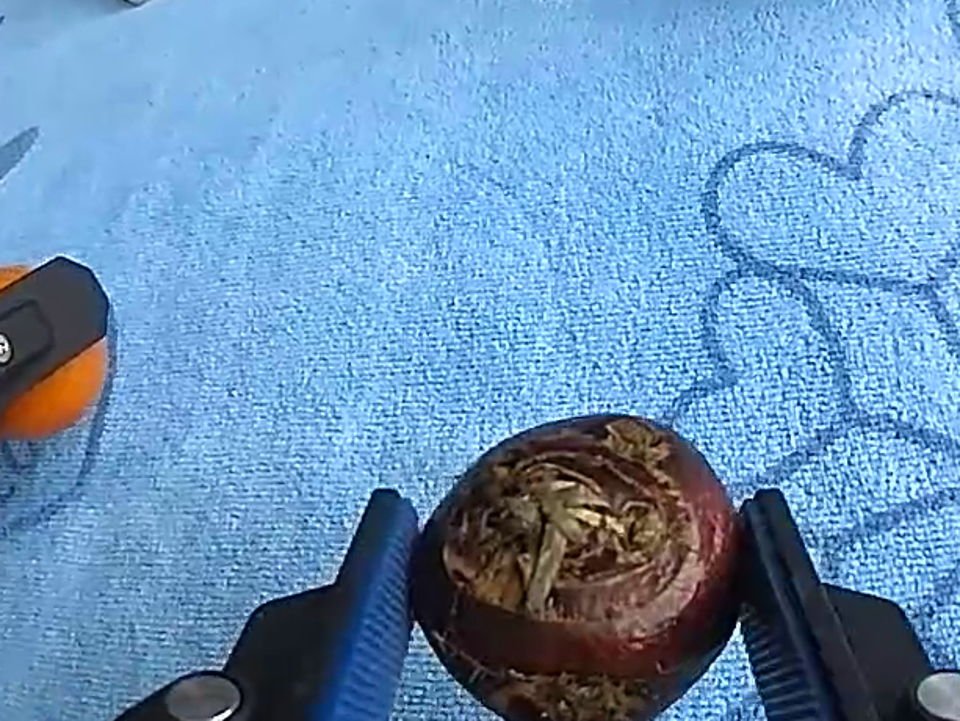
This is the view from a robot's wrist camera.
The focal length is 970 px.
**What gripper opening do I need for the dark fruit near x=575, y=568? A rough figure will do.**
Just about 0.04 meters.

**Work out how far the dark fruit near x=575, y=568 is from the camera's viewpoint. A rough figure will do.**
It's 0.10 meters away.

